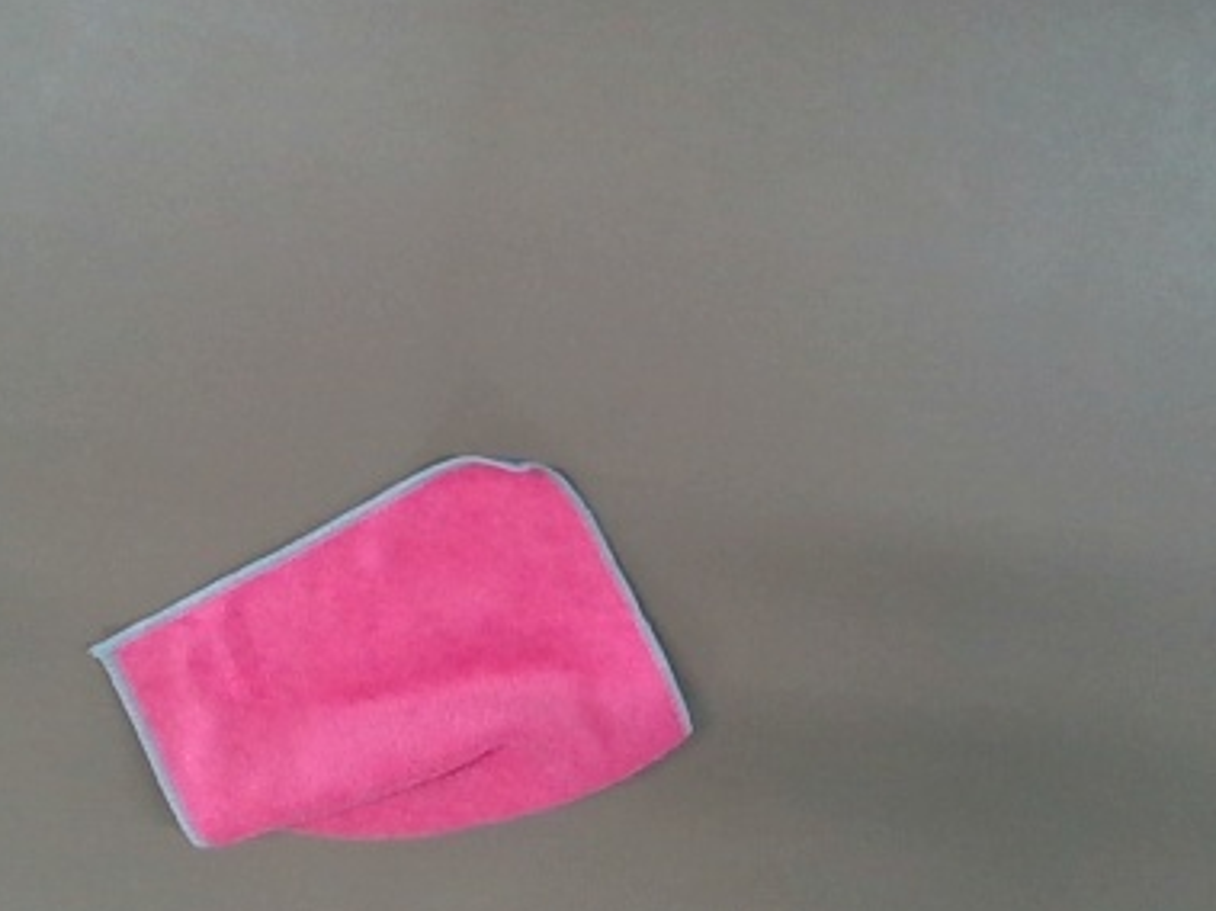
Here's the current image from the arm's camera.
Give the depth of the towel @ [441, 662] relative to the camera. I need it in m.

roughly 0.578 meters

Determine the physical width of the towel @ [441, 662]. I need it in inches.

roughly 6.3 inches

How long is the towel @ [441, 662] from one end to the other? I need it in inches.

roughly 9.4 inches

